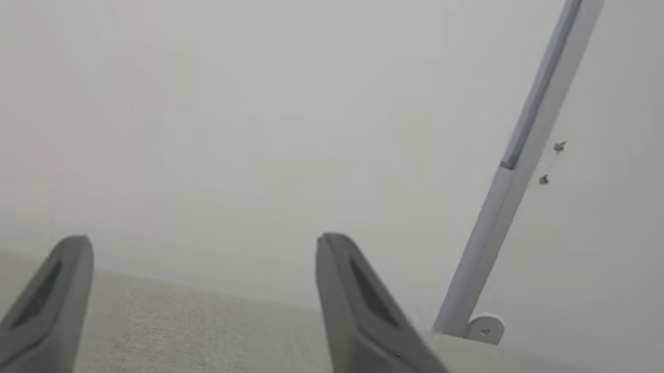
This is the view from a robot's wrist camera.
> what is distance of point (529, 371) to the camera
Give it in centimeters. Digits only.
47.9
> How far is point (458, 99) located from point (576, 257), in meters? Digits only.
0.258
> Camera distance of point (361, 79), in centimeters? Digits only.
54.7
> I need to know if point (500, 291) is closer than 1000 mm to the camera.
yep
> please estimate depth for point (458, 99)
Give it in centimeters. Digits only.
57.4
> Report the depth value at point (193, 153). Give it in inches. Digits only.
21.5
